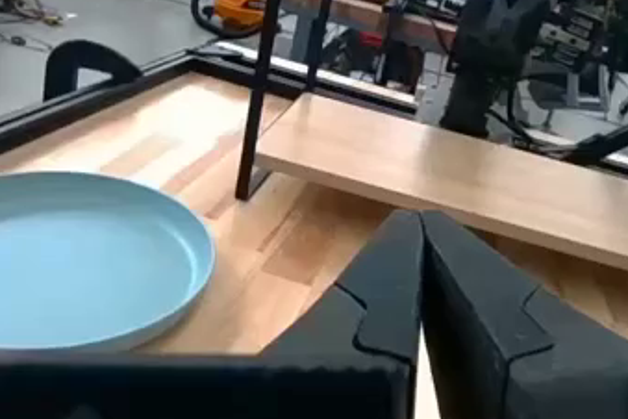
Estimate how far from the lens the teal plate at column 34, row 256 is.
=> 37.9 cm
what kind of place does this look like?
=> It looks like a workshop or robotics lab, with equipment in the background.
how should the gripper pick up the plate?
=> Open the jaws, pinch the plate by its raised rim, and lift it slowly so it stays level.
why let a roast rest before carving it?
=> Resting lets the juices settle back into the meat, so less runs out when it's cut.
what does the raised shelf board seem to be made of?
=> Light-coloured wood
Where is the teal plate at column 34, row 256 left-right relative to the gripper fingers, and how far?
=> 22.5 cm to the left
